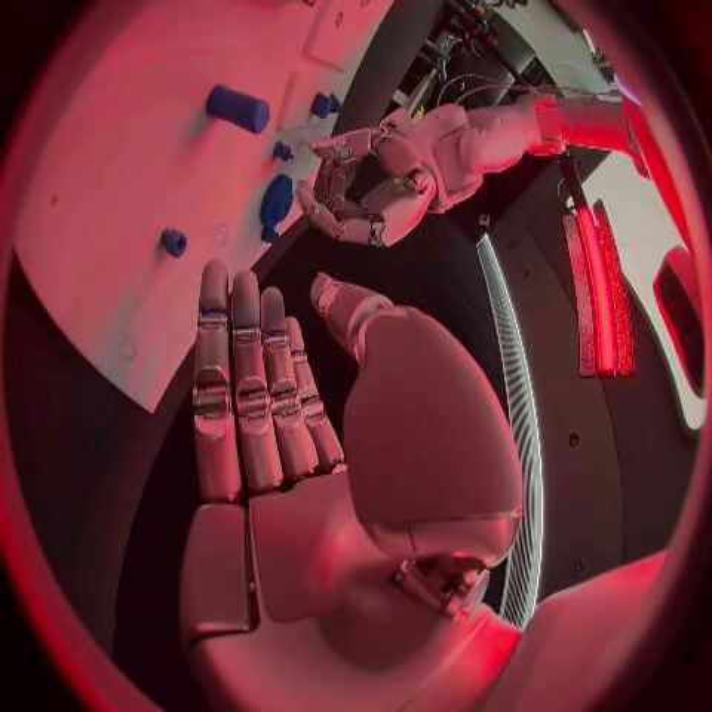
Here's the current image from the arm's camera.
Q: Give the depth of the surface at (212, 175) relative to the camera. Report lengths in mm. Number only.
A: 110
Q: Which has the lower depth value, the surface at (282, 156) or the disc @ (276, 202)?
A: surface at (282, 156)
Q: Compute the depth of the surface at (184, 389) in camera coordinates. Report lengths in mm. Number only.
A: 247
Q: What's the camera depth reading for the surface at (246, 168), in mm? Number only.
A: 145
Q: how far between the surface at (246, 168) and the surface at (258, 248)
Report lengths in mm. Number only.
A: 136
